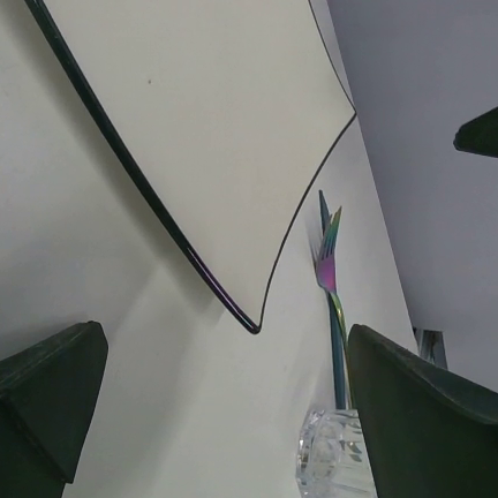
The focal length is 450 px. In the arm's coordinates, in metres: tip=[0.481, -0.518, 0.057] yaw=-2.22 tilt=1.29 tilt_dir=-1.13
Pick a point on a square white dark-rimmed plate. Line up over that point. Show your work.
Square white dark-rimmed plate: pixel (221, 106)
Where the gripper would land: (142, 330)
Gap right in the image ~ 0.039 m
Gap up in the image ~ 0.105 m
Image right, in the arm's axes = (cos(yaw), sin(yaw)) = (cos(-2.22), sin(-2.22)) = (-0.605, -0.797)
Image up, in the arm's axes = (-sin(yaw), cos(yaw)) = (0.797, -0.605)
Move = gap right * image right + gap up * image up = 0.039 * (-0.605, -0.797) + 0.105 * (0.797, -0.605) = (0.060, -0.095) m
Goal = tip + move = (0.481, -0.518) + (0.060, -0.095) = (0.541, -0.613) m
Length of the move = sqrt(0.060**2 + (-0.095)**2) = 0.112 m
Lined up to begin with (within 0.02 m)? 0.112 >= 0.02, so no
